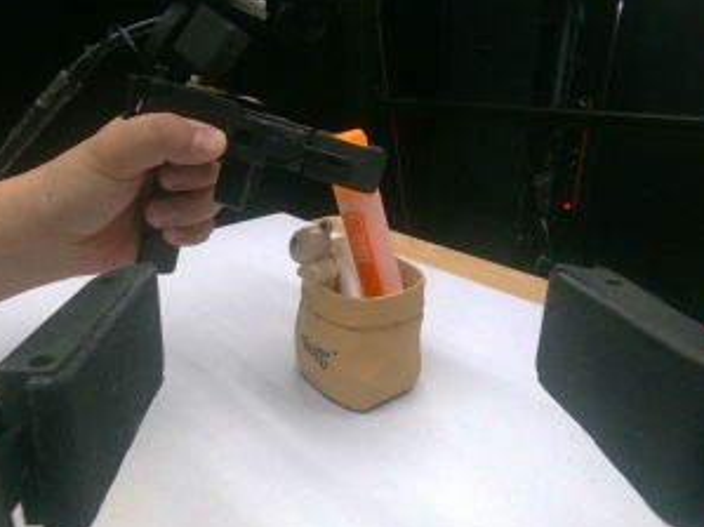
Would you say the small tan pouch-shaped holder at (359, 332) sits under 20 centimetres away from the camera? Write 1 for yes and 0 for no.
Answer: 0
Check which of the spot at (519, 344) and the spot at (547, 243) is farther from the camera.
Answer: The spot at (547, 243)
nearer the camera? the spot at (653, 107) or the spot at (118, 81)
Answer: The spot at (118, 81)
